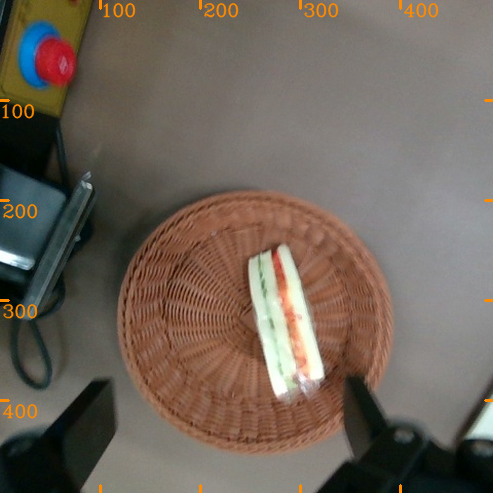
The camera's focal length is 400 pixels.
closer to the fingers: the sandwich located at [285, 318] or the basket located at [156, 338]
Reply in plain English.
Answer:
From the fingertips, the nearer of the sandwich located at [285, 318] and the basket located at [156, 338] is the sandwich.
